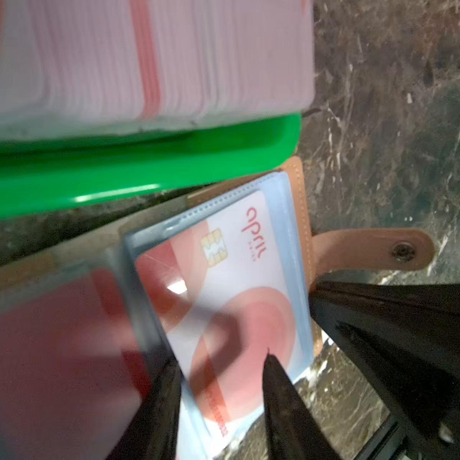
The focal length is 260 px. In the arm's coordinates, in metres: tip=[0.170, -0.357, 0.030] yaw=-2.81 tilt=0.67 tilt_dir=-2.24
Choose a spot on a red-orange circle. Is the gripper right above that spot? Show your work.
Red-orange circle: at (229, 303)
Spot straight below the gripper: (214, 363)
Offset right in the image ≈ 0.006 m
Offset up in the image ≈ 0.021 m
Image right, in the arm's axes = (cos(yaw), sin(yaw)) = (cos(-2.81), sin(-2.81)) = (-0.946, -0.326)
Image up, in the arm's axes = (-sin(yaw), cos(yaw)) = (0.326, -0.946)
Move = offset right × image right + offset up × image up = 0.006 × (-0.946, -0.326) + 0.021 × (0.326, -0.946) = (0.001, -0.022) m
Goal = tip + move = (0.170, -0.357) + (0.001, -0.022) = (0.171, -0.379) m
Length of the move = √(0.001² + (-0.022)²) = 0.022 m
Lined up (within 0.02 m)? 0.022 ≥ 0.02, so no
